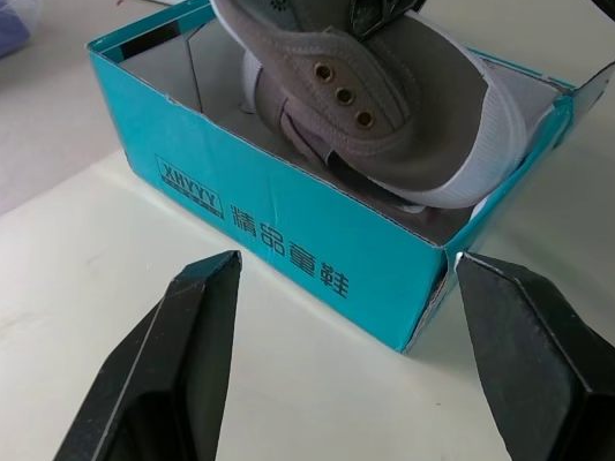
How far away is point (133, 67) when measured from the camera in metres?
0.268

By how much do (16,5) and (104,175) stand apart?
0.795 ft

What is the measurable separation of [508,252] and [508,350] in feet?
0.643

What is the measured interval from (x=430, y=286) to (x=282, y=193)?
0.234ft

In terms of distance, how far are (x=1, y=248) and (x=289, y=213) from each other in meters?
0.194

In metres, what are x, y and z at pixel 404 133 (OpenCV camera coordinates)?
(0.042, -0.042, 0.197)

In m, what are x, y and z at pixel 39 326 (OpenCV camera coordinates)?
(-0.142, 0.051, 0.238)

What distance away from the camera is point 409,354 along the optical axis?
218 millimetres

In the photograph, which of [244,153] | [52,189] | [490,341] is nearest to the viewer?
[490,341]

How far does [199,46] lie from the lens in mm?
294

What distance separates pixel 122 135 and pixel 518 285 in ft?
0.814

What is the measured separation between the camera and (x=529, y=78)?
0.768 ft

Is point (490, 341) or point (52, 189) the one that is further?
point (52, 189)

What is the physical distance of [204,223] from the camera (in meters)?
0.280

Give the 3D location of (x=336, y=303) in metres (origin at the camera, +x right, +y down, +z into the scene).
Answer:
(0.014, 0.036, 0.223)

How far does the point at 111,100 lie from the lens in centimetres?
25.1

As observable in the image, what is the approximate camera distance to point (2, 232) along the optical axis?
0.284 m

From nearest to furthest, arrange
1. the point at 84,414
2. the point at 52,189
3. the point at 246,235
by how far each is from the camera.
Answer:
the point at 84,414
the point at 246,235
the point at 52,189

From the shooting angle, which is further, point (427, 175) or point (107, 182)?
point (107, 182)

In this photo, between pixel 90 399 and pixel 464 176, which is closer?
pixel 90 399

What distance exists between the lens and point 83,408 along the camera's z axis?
0.062 m

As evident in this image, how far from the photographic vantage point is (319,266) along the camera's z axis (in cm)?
21.2

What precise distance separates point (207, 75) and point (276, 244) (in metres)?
0.149
